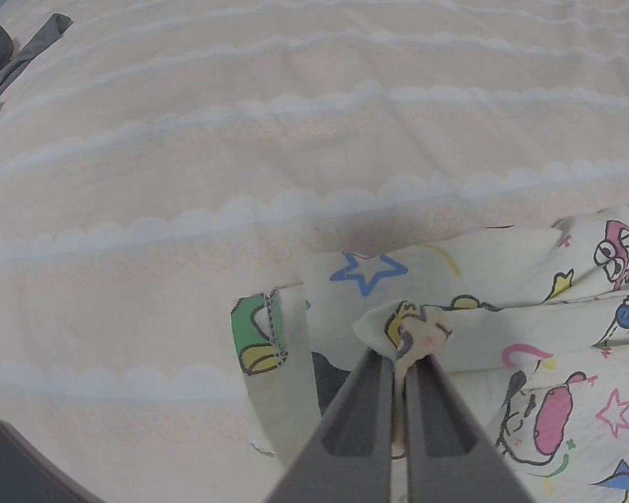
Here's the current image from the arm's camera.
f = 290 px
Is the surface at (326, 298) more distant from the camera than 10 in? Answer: no
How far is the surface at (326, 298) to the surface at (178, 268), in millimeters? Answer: My estimate is 80 mm.
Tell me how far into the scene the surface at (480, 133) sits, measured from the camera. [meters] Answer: The camera is 0.154 m from the surface at (480, 133).
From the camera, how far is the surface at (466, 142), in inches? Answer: 6.0 in or so.
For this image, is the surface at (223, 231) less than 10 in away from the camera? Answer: yes
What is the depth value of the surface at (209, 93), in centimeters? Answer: Close to 18.6 cm.
